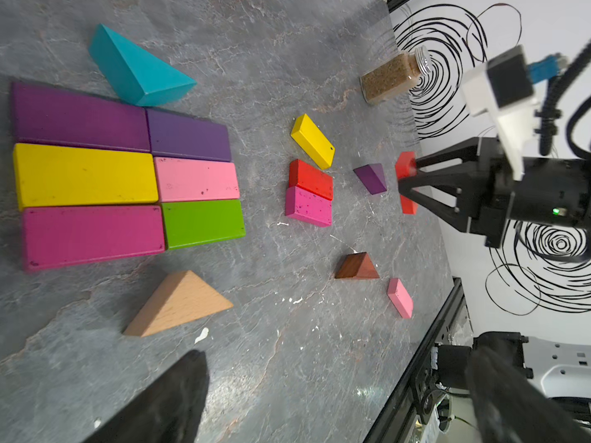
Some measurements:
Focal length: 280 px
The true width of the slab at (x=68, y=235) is 1.1 in.
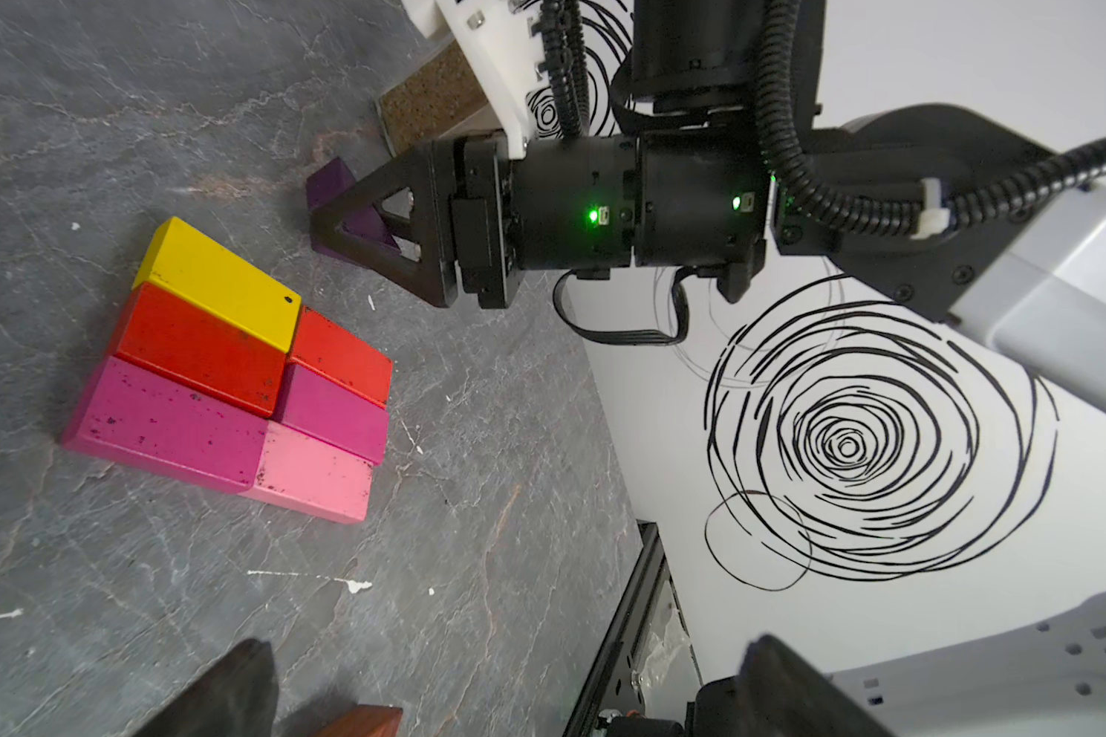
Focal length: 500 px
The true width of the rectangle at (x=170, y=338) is 1.1 in.
